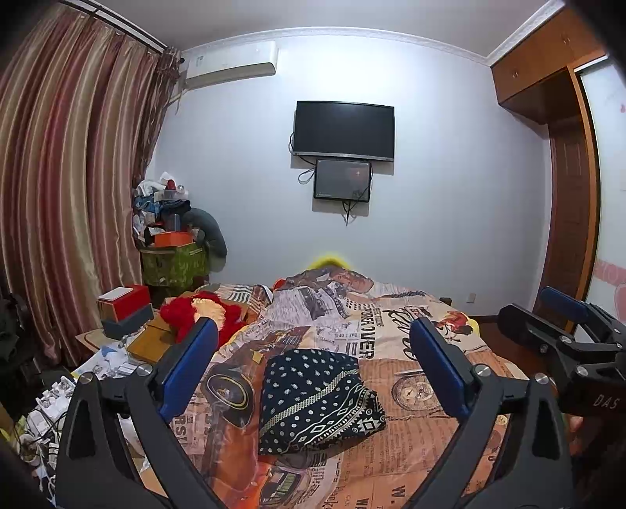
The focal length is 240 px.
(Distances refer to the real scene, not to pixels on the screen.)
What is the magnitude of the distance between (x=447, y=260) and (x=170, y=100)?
2894 mm

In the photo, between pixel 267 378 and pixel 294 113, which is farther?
pixel 294 113

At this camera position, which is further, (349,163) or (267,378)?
(349,163)

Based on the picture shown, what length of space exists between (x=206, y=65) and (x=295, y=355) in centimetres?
227.0

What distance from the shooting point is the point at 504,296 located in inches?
68.56

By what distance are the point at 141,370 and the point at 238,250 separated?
1.909 meters

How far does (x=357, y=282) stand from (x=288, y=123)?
1331mm

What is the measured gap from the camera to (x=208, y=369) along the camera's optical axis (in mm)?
454

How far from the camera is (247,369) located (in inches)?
19.05

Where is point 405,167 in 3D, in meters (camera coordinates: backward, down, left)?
(-1.641, -0.632, -0.687)

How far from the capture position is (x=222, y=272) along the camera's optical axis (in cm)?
194.6

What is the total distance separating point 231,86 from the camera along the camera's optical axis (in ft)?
5.347

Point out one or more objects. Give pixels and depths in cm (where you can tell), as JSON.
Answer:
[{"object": "wardrobe", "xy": [567, 195]}, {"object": "red plush toy", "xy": [195, 313]}, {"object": "striped curtain", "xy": [66, 195]}, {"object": "newspaper-and-car print cover", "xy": [391, 333], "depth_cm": 65.5}]

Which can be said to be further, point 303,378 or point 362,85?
point 362,85

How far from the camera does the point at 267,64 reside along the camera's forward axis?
4.777ft

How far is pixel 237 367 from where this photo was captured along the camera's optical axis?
18.91 inches

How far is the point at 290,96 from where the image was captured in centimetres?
160.9

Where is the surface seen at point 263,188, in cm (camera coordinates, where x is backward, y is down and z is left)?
(-177.6, -48.9, 38.4)
